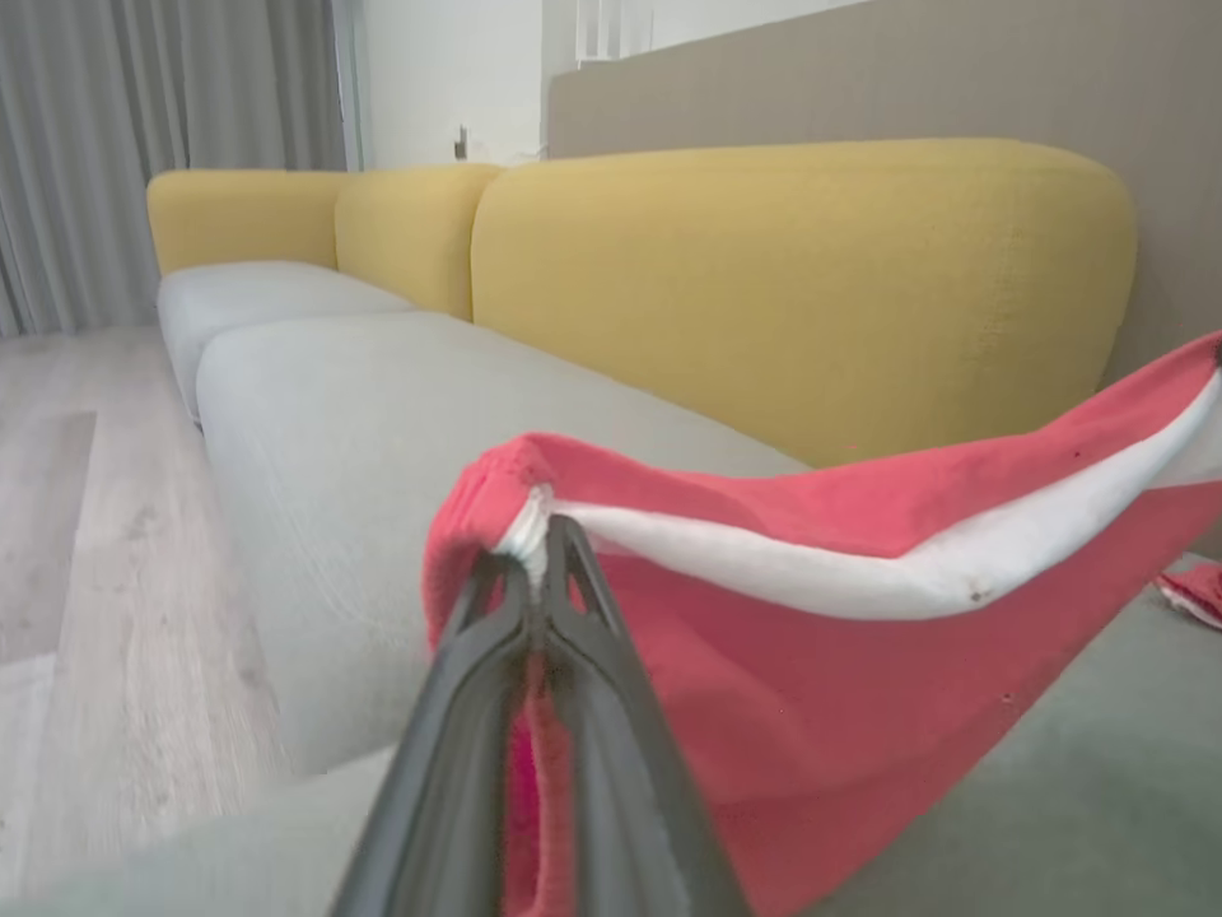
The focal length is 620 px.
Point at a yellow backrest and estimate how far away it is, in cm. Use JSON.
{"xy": [856, 294], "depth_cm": 66.3}
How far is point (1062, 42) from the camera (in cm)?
70.1
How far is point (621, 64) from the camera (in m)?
1.353
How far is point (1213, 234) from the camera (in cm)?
62.6
